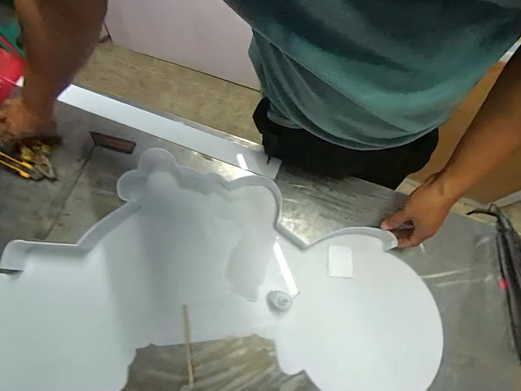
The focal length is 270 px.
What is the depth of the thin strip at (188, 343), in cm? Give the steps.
Edges: (184, 305), (191, 390)
Physical span ≈ 15.3 cm
Span in the image = √((191 - 184)² + (390 - 305)²) = 85 px
Depth = focal length × physical span / span in the image = 270 × 15.3 / 85 = 48.6 cm
